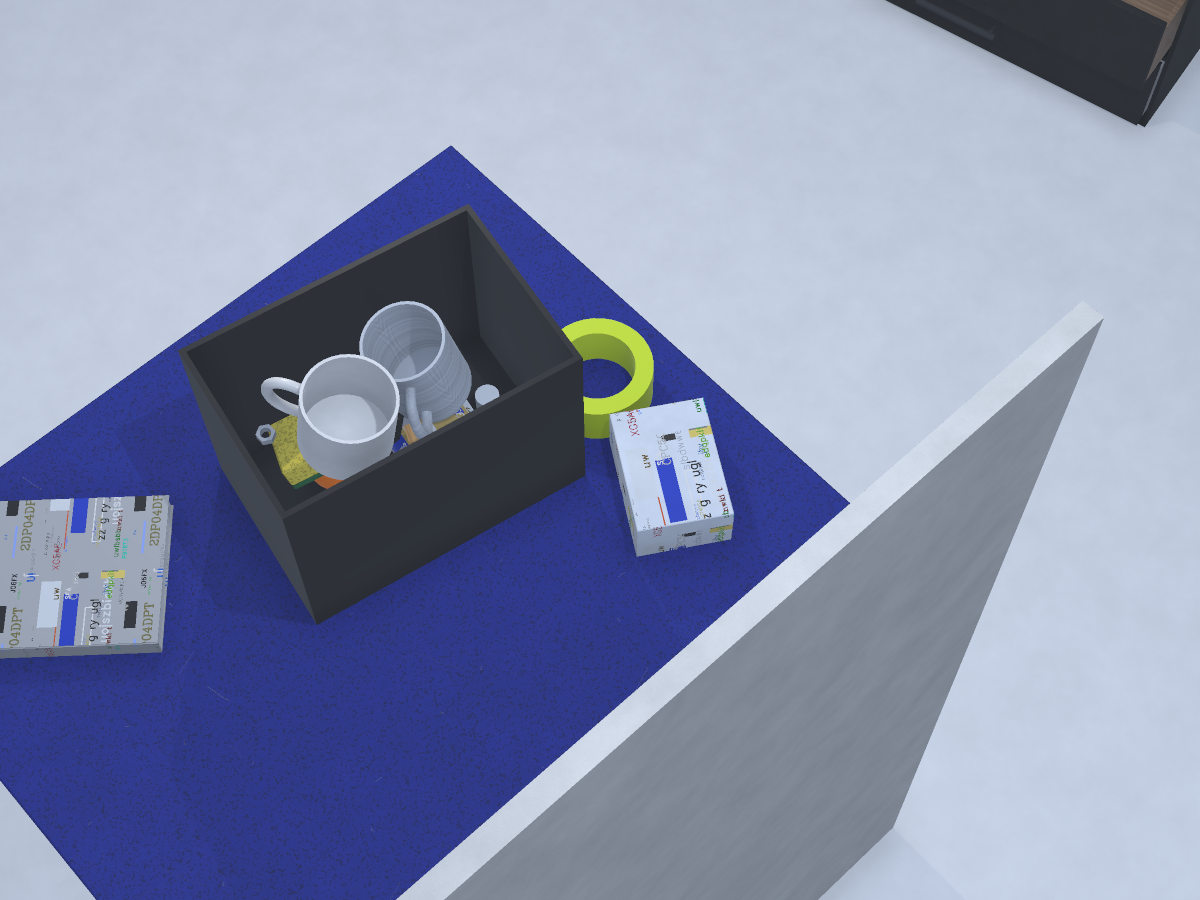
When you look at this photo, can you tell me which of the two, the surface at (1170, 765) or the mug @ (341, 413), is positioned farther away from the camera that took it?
surface at (1170, 765)

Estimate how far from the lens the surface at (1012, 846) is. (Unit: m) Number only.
2.39

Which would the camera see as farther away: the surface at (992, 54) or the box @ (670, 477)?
surface at (992, 54)

